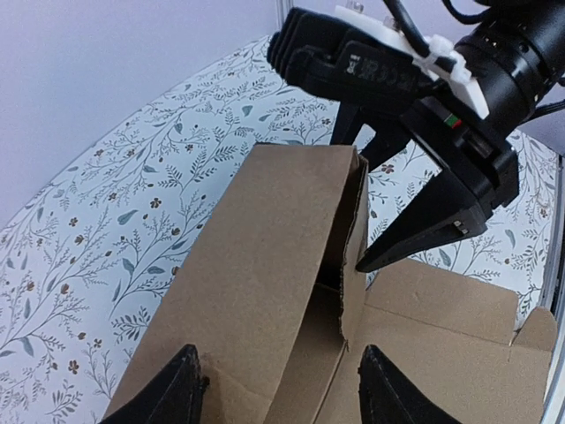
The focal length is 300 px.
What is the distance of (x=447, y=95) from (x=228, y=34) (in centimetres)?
60.7

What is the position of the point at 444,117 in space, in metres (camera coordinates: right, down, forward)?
(0.077, -0.042, 0.123)

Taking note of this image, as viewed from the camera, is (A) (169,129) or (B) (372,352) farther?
(A) (169,129)

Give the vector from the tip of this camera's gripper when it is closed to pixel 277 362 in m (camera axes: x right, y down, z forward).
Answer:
(-0.001, 0.002, 0.003)

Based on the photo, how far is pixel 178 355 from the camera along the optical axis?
8.2 centimetres

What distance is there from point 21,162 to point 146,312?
355mm

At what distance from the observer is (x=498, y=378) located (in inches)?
8.30

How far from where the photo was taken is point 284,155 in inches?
6.04

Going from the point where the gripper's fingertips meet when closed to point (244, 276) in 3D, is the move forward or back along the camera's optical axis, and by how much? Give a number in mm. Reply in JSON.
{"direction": "forward", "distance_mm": 25}

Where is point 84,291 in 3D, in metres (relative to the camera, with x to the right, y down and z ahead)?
(-0.243, 0.104, 0.310)

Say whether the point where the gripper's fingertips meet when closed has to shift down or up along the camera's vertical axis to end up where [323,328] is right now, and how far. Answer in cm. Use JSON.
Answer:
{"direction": "down", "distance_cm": 6.0}

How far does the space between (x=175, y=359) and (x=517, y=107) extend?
185mm

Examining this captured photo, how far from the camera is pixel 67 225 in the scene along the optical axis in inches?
14.61

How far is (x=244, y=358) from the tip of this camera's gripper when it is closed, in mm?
14

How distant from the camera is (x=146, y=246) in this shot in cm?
34.1

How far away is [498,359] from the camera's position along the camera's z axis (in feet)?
0.728

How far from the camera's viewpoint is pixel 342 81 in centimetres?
8.8

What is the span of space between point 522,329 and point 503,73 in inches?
10.74

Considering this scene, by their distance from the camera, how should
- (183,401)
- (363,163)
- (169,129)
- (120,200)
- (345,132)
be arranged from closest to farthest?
(183,401) → (363,163) → (345,132) → (120,200) → (169,129)

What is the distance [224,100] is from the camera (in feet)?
1.666

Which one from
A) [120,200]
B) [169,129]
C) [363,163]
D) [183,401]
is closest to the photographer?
[183,401]

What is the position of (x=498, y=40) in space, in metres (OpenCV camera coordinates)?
(0.113, -0.086, 0.110)

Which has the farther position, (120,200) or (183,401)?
(120,200)

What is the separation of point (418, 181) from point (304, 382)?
0.283m

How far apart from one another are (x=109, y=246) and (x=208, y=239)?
28.7cm

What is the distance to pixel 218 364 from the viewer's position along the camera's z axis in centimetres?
9.7

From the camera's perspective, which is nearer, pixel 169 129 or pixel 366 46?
pixel 366 46
